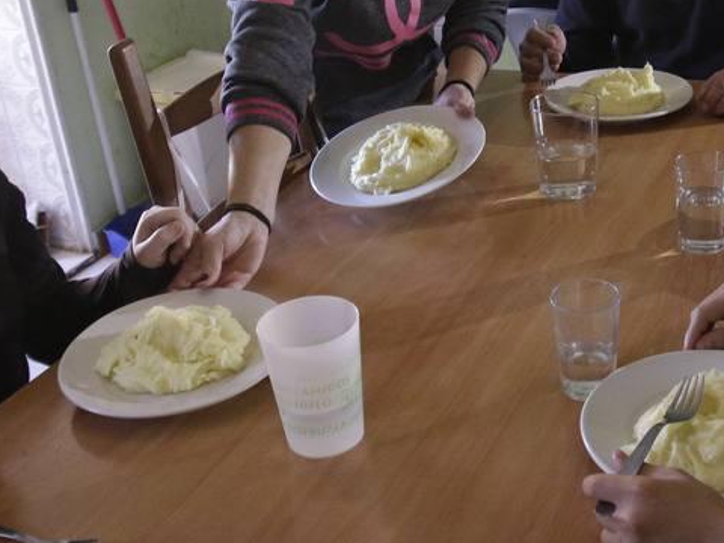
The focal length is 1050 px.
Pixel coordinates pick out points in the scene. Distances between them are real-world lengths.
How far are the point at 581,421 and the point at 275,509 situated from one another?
0.99 ft

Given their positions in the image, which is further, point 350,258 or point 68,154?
point 68,154

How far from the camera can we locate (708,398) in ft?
3.29

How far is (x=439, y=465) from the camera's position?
104 cm

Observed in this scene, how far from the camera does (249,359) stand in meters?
1.22

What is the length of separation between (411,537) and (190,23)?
340cm

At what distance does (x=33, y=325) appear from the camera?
153cm

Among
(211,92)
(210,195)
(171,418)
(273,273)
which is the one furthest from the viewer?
(210,195)

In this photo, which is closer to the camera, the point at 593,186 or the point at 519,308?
the point at 519,308

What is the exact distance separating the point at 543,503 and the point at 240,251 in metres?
0.64

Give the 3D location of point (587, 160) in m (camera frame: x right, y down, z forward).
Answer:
(0.34, -0.17, 1.54)

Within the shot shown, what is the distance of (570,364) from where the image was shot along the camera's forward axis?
1114 millimetres

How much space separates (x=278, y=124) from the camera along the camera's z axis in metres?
1.65

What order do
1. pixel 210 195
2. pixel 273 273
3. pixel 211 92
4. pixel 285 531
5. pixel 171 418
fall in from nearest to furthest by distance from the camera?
pixel 285 531 < pixel 171 418 < pixel 273 273 < pixel 211 92 < pixel 210 195

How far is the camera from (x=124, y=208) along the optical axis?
3842 mm

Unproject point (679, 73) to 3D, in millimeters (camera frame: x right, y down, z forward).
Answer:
(725, -452, 2309)

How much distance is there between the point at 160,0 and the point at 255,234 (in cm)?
267

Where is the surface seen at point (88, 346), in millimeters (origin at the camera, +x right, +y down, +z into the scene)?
(-316, 84, 1288)

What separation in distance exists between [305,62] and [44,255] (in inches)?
20.6

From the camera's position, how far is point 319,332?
3.72 feet

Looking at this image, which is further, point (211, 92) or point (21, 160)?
point (21, 160)

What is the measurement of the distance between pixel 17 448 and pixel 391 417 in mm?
391

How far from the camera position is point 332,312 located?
1123mm
